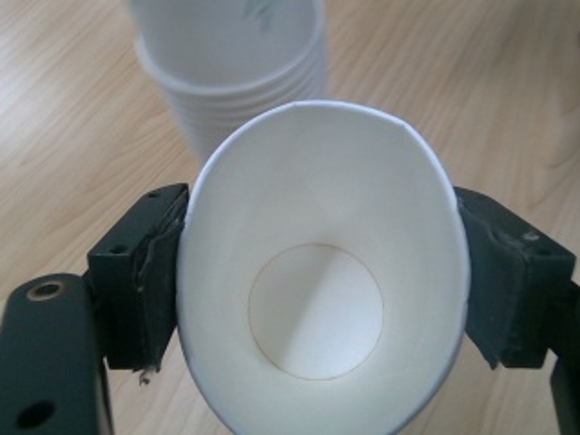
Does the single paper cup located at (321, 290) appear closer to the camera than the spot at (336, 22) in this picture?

yes

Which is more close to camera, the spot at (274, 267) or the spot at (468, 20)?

the spot at (274, 267)

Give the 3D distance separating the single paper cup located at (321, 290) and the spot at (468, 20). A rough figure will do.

10 in

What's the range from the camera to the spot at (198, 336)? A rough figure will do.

3 in

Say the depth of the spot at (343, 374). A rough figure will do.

5 in

